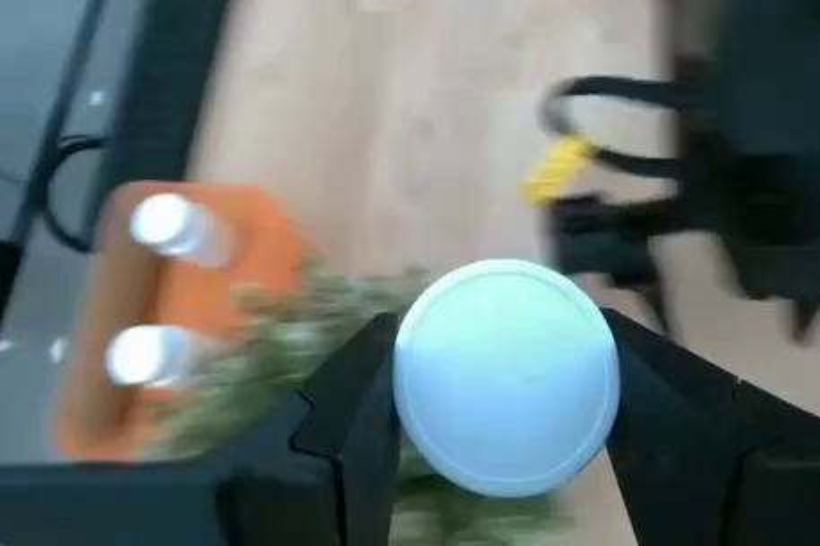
Suppose the bottle @ [176, 228] is pushed on its right side, camera view. Does it slide toward the cap @ [505, 342]?
[A] yes [B] no
B
If someone pokes the right side of the cap @ [505, 342] from the camera's perspective, does it slide farther or closer with respect to the bottle @ [176, 228]?
[A] farther [B] closer
B
If you set aside whichever of the cap @ [505, 342] and the bottle @ [176, 228] is farther from the camera, is the cap @ [505, 342] what remains?
[A] no [B] yes
B
With two side-by-side cameras at this spot, which would have the bigger pixel offset between views: the cap @ [505, 342] or the bottle @ [176, 228]?
[A] the cap [B] the bottle
A
